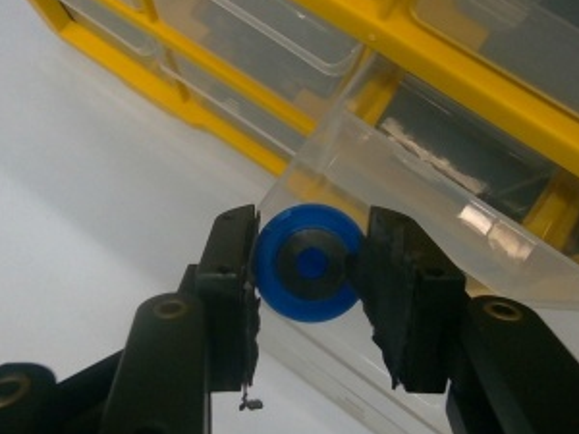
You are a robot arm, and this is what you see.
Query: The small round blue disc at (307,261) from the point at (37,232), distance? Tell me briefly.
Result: That's roughly 0.293 meters.
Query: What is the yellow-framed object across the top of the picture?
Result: An organizer with clear plastic drawers
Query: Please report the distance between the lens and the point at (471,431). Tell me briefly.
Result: Approximately 0.066 meters.
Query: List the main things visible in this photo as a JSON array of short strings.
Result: ["black gripper fingers", "round blue object with a dark ring", "yellow organizer frame", "clear plastic drawers", "white surface"]
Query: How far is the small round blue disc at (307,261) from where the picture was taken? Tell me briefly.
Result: It's roughly 0.115 meters from the lens.
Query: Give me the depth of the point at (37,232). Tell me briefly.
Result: The depth is 0.324 meters.
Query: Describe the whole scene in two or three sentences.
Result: A black two-fingered gripper holds a round blue object with a dark ring around its blue center. Behind it is a yellow-framed organizer with clear plastic drawers, one of them pulled out. The organizer is on a plain white surface.
